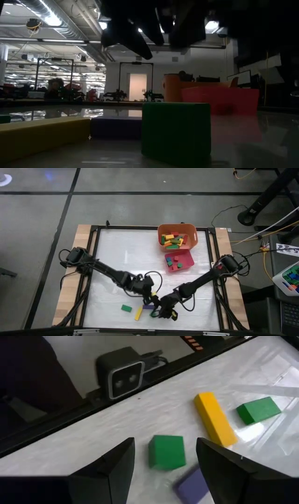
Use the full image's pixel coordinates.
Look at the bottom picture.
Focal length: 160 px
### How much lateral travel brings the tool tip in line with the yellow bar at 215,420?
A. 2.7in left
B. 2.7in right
B.

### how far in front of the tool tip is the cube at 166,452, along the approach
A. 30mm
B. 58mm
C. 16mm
A.

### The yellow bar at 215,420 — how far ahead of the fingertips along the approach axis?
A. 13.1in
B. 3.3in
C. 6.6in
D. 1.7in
B.

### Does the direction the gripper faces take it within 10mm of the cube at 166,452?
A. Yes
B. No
B.

